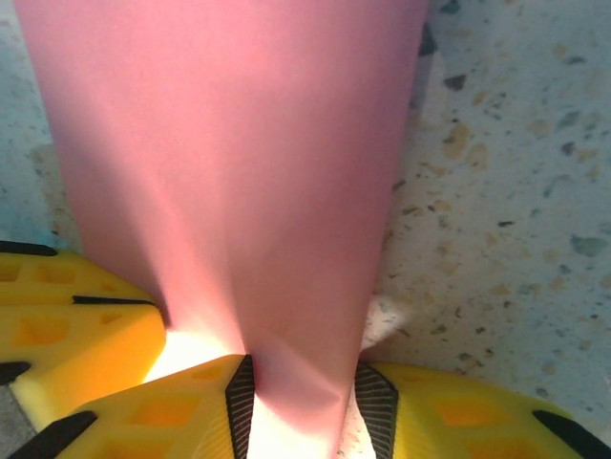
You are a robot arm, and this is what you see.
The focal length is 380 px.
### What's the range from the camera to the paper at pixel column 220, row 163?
approx. 7.7 centimetres

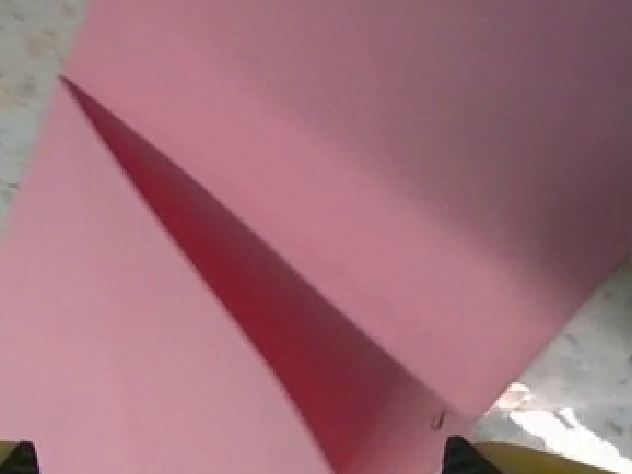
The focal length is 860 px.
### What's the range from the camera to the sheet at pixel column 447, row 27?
approx. 11.4 centimetres

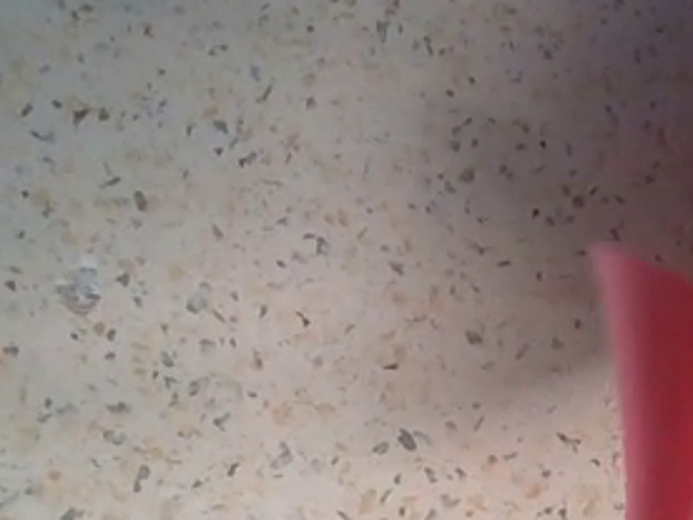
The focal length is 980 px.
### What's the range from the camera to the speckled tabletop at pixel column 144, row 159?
approx. 18.9 centimetres

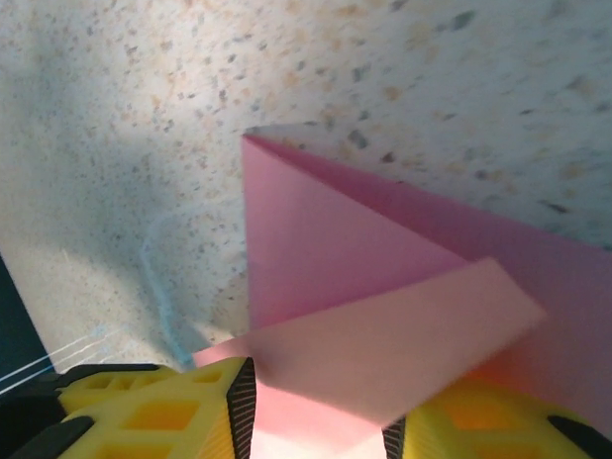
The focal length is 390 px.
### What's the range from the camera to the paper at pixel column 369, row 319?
approx. 8.8 centimetres

